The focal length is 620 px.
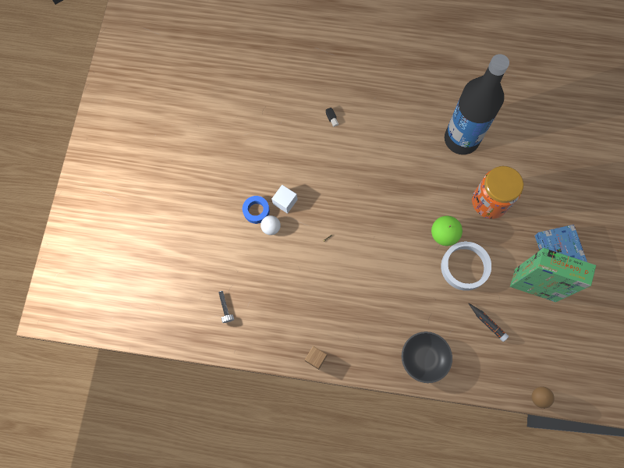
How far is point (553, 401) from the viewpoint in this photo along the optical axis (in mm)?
1137

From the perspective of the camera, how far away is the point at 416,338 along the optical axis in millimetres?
1191

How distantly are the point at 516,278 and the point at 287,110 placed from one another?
59.0cm

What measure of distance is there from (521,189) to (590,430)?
66.7 cm

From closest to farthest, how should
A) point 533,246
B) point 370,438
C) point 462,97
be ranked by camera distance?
point 462,97 < point 533,246 < point 370,438

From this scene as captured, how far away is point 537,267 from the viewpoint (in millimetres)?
1069

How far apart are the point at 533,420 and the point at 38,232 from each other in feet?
5.639

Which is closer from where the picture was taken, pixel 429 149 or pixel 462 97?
pixel 462 97

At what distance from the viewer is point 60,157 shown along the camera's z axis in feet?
7.202

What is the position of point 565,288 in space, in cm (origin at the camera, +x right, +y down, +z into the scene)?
(45.7, 9.9, 111.6)

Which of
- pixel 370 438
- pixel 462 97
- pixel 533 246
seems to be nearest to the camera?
pixel 462 97

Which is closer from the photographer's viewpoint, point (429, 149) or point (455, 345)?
point (455, 345)

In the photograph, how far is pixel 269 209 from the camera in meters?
1.280

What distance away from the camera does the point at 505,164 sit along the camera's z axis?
129.7cm

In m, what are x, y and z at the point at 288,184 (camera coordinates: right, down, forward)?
(-0.050, -0.104, 1.298)

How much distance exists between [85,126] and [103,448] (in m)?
1.083

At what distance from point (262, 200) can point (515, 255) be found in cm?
52.2

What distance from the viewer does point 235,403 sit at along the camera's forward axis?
6.405 ft

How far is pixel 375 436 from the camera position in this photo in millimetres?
1915

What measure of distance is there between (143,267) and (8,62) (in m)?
1.490

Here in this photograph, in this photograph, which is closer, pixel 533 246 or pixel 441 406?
pixel 533 246

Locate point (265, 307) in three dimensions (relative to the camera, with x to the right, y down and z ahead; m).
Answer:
(-0.092, 0.146, 1.229)

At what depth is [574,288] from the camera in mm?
1095
